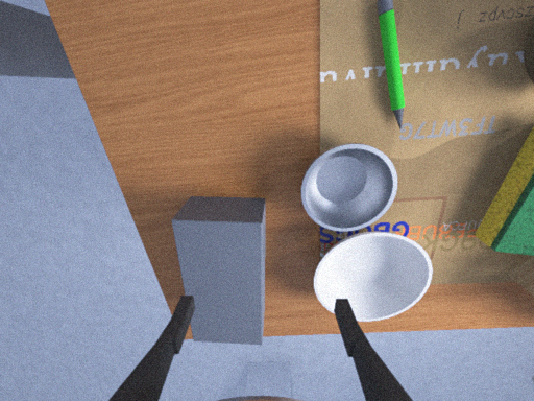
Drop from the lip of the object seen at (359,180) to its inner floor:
2.7 cm
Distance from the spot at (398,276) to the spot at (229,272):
18.6 cm
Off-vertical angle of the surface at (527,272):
0°
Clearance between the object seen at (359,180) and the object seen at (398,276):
0.6 cm
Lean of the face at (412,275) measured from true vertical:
36°
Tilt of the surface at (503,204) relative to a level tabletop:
90°
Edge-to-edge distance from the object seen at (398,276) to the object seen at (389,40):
9.2 cm
